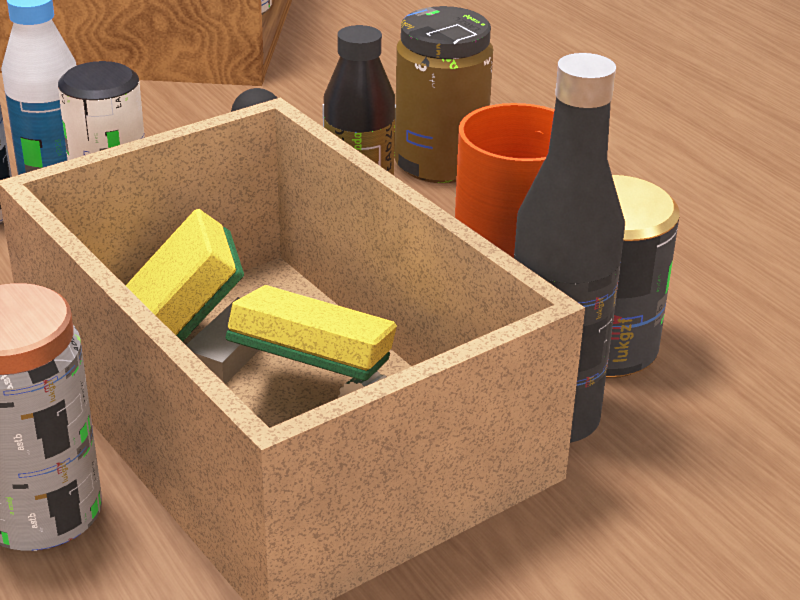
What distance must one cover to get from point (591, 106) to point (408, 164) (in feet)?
1.22

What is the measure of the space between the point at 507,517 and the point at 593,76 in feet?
0.81

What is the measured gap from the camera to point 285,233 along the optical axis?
0.97m

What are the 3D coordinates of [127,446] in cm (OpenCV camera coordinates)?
(-15.5, 8.4, 80.0)

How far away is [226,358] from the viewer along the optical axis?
86.1cm

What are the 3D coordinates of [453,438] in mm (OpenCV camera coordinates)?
(28, 72, 724)

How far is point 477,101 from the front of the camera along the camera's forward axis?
1.05 m

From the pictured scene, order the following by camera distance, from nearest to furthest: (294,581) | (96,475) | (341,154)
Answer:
(294,581)
(96,475)
(341,154)

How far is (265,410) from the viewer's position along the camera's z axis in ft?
2.79

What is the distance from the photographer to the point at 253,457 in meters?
0.65

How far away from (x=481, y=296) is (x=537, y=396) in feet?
0.25

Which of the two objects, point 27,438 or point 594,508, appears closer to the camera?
point 27,438

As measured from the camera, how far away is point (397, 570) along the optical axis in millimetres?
745

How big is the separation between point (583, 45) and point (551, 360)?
629 mm

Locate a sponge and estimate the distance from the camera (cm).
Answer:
(189,274), 84.0 cm

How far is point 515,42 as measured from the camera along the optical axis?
1.31 metres

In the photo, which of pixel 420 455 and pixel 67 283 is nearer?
pixel 420 455

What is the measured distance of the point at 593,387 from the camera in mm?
818
